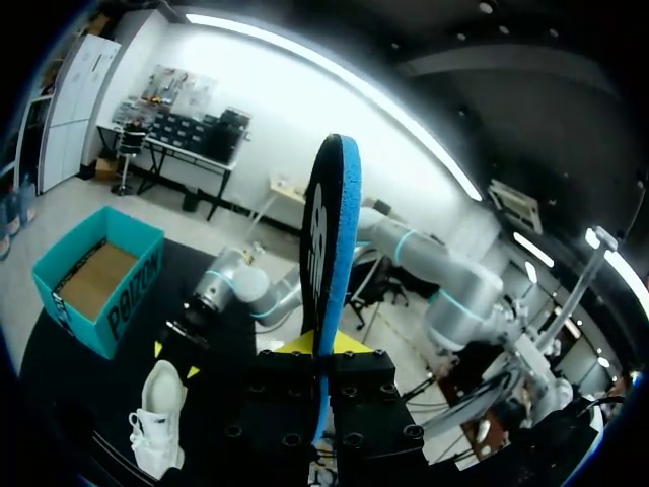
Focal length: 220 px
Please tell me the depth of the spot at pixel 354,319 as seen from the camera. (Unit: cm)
235
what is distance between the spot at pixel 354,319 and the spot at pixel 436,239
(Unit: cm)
294
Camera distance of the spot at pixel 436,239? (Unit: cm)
419
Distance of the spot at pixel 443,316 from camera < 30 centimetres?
nope
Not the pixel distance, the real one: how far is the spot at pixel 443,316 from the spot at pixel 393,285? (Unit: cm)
335
